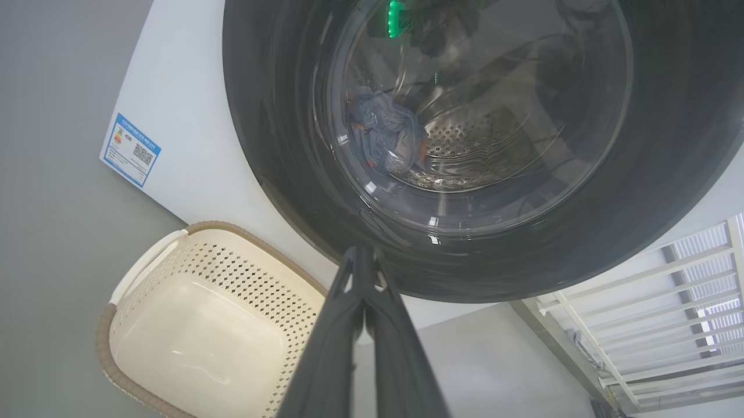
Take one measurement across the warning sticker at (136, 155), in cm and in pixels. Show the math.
Real size ≈ 7.3 cm
Endpoints: (110, 136), (152, 166)
Size in pixels = sqrt((152 - 110)^2 + (166 - 136)^2) = 52 px
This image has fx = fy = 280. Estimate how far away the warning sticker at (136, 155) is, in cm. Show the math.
Distance = focal length * real size / size in pixels = 280 * 7.3 / 52 = 39.3 cm
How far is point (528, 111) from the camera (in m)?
0.339
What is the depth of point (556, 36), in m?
0.282
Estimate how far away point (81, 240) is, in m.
0.376
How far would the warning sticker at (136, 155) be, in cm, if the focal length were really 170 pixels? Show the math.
Distance = focal length * real size / size in pixels = 170 * 7.3 / 52 = 23.9 cm
